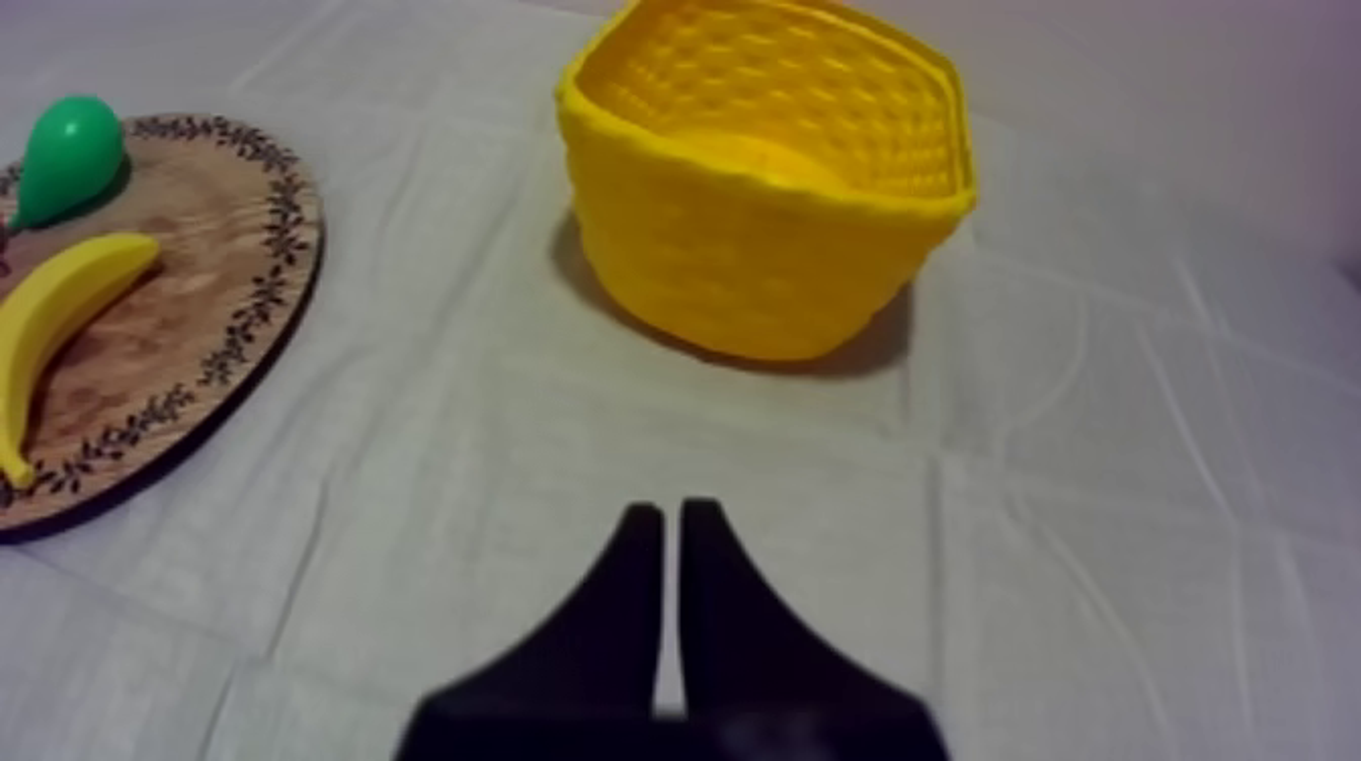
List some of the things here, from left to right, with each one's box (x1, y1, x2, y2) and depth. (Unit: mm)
- round wooden board: [0, 115, 322, 540]; 357 mm
- yellow banana: [0, 233, 160, 488]; 277 mm
- yellow basket: [557, 0, 976, 360]; 276 mm

